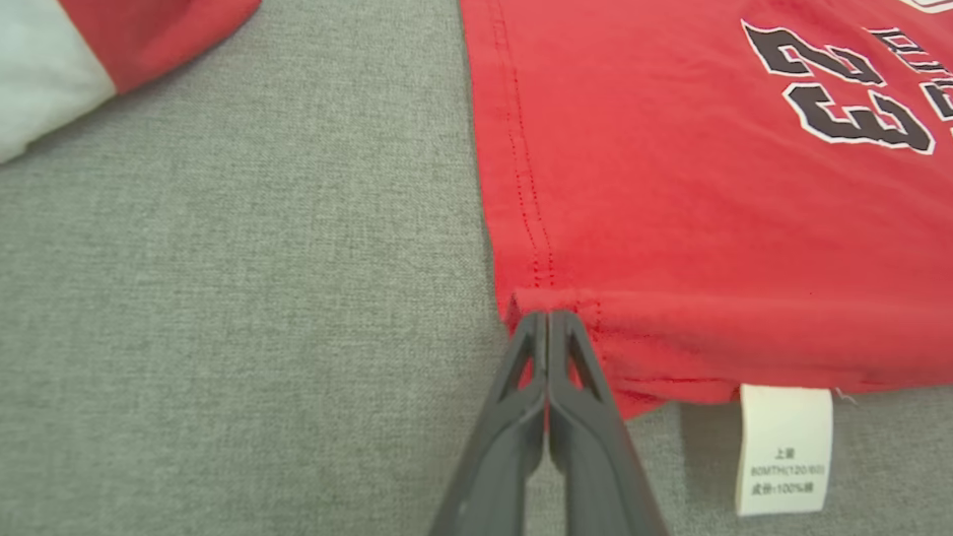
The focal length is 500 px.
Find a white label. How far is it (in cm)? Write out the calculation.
Location: (785, 446)
Endpoints: (781, 513), (788, 388)
Span in the image = sqrt((788 - 781)^2 + (513 - 388)^2) = 125 px
True span ≈ 3.2 cm
Depth = focal length * true span / span in the image = 500 * 3.2 / 125 = 12.8 cm
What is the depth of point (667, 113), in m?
0.194
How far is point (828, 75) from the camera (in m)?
0.236
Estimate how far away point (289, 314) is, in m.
0.127
